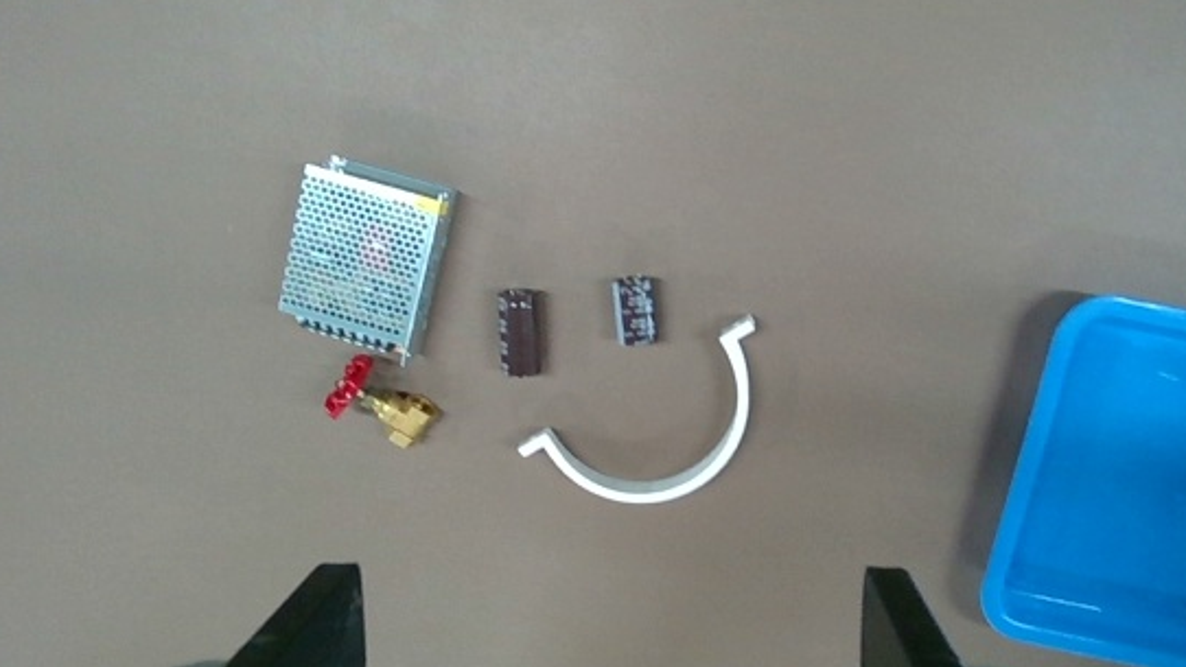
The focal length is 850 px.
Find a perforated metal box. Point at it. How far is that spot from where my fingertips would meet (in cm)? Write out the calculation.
Where the fingertips would meet: at (612, 614), depth ≈ 16.4 cm
Perforated metal box: at (368, 224), depth ≈ 59.5 cm
Ahead = object depth - fingertip depth = 59.5 - 16.4 = 43.1 cm
Right of the fingertips ≈ -19.8 cm
Down from the fingertips ≈ -11.1 cm
Distance = √(ahead² + right² + down²) = √(43.1² + (-19.8)² + (-11.1)²) = 48.7 cm
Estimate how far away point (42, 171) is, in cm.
64.1
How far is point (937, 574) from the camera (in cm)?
65.2
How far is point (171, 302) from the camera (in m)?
0.65
